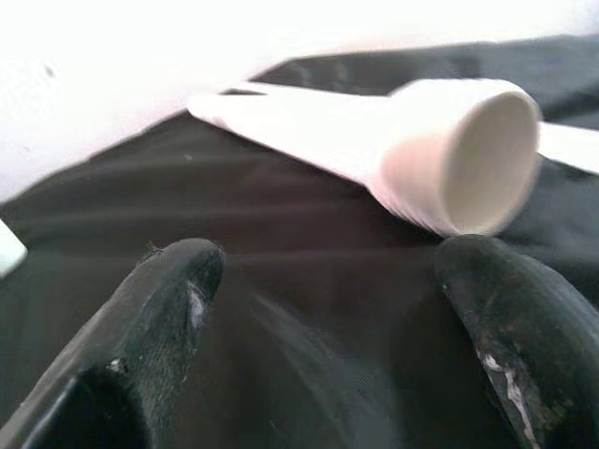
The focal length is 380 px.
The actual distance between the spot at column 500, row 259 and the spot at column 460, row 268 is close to 0.01 m.
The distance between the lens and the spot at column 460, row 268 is 0.09 m.
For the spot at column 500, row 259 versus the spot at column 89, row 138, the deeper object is the spot at column 89, row 138.
